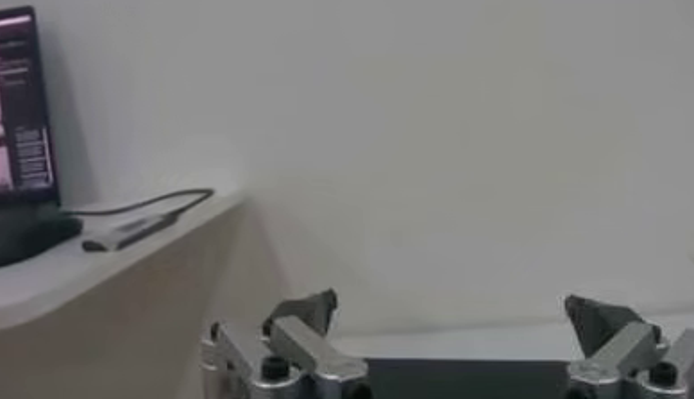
(1) So how far away from us is the spot at pixel (439, 6) in this picture? No need to be exact. Say it as you would aloud.
Solution: Twenty-six inches.
(2) Tell me the distance from the viewpoint to the spot at pixel (59, 301). No need to be exact. Say it as you would aloud.
Solution: Nineteen inches.
(3) camera to the spot at pixel (86, 154) distance pls
No need to be exact. Say it as you would aloud.
Solution: Thirty-two inches.
(4) Which is closer to where the photo was taken from, the spot at pixel (65, 118) or the spot at pixel (516, 249)?
Solution: The spot at pixel (516, 249).
(5) Guess how far the spot at pixel (154, 135) is from the lens. No need to be exact. Say it as you would aloud.
Solution: Thirty-one inches.
